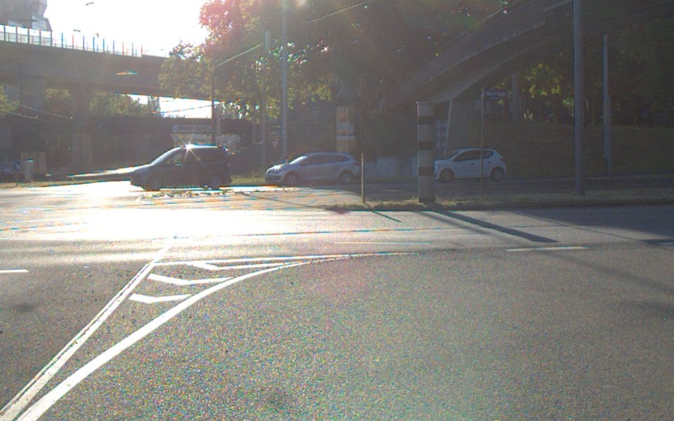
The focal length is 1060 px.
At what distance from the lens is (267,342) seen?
8571 millimetres

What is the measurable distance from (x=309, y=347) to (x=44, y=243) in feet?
33.7

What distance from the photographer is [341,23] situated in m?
68.9

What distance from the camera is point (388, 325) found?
952cm

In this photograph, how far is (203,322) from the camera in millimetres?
9420

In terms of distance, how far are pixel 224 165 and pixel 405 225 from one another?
77.1 feet

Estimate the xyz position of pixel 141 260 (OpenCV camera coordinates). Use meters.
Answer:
(-2.71, 0.66, 14.65)

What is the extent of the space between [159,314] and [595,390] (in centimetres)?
437

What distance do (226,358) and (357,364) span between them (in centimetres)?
98

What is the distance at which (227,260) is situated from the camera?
14605mm

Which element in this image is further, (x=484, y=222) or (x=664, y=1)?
(x=664, y=1)

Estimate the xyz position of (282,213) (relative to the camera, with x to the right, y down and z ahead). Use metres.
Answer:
(-1.26, 0.06, 24.45)

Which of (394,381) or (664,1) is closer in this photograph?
(394,381)

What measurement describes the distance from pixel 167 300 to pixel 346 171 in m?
38.9

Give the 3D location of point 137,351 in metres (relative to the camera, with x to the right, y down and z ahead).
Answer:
(-1.52, 1.02, 8.10)

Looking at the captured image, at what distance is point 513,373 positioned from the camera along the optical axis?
297 inches

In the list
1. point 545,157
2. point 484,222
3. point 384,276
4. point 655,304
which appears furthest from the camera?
point 545,157

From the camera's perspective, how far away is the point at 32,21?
32.3 metres

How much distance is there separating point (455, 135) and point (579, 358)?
58529 mm

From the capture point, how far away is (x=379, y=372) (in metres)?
7.48

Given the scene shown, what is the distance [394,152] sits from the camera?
70767mm

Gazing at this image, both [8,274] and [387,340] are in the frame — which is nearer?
[387,340]

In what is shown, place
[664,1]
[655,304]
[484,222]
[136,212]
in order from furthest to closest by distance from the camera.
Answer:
[664,1] → [136,212] → [484,222] → [655,304]
